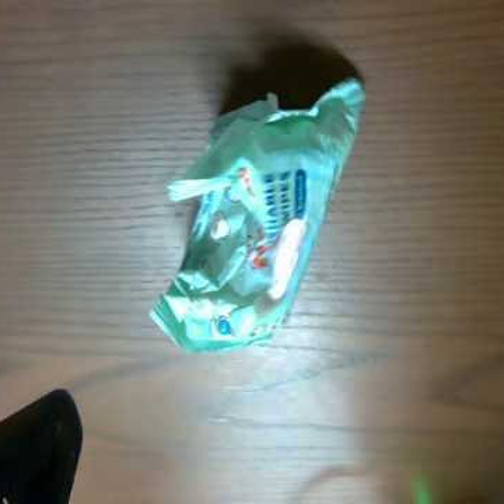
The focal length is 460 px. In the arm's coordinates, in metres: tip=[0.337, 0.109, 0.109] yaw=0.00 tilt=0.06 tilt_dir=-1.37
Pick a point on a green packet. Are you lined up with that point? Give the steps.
Green packet: at (265, 175)
Going straight down, the gripper lands at: (292, 247)
Gap right in the picture: about -0.009 m
Gap up in the picture: about 0.027 m
Picture right, in the arm's axes = (cos(yaw), sin(yaw)) = (cos(0.00), sin(0.00)) = (1.000, 0.000)
Picture up, in the arm's axes = (-sin(yaw), cos(yaw)) = (0.000, 1.000)
Move = gap right * picture right + gap up * picture up = -0.009 * (1.000, 0.000) + 0.027 * (0.000, 1.000) = (-0.009, 0.027) m
Goal = tip + move = (0.337, 0.109) + (-0.009, 0.027) = (0.328, 0.136) m
Length of the move = sqrt((-0.009)^2 + 0.027^2) = 0.028 m
Lined up (within 0.02 m)? 0.028 >= 0.02, so no
